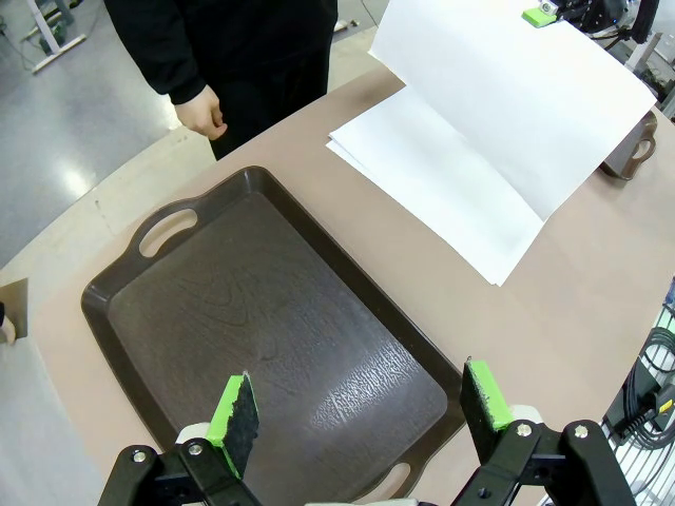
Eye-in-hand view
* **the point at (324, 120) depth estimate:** 56.4 cm
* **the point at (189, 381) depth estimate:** 36.6 cm
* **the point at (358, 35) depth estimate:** 178.0 cm
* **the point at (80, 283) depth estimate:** 41.0 cm
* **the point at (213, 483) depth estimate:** 7.8 cm
